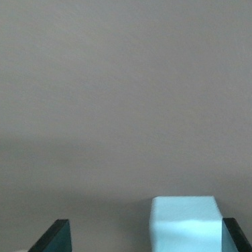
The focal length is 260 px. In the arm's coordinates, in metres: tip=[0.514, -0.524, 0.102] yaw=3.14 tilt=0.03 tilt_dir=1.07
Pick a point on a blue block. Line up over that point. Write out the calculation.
Blue block: pixel (183, 242)
Spot straight below the gripper: (155, 185)
Offset right in the image ≈ 0.026 m
Offset up in the image ≈ -0.029 m
Image right, in the arm's axes = (cos(yaw), sin(yaw)) = (cos(3.14), sin(3.14)) = (-1.000, 0.002)
Image up, in the arm's axes = (-sin(yaw), cos(yaw)) = (-0.002, -1.000)
Move = offset right × image right + offset up × image up = 0.026 × (-1.000, 0.002) + (-0.029) × (-0.002, -1.000) = (-0.026, 0.029) m
Goal = tip + move = (0.514, -0.524) + (-0.026, 0.029) = (0.488, -0.495) m
Distance to move = √((-0.026)² + 0.029²) = 0.039 m
Lined up to begin with (within 0.02 m)? 0.039 ≥ 0.02, so no
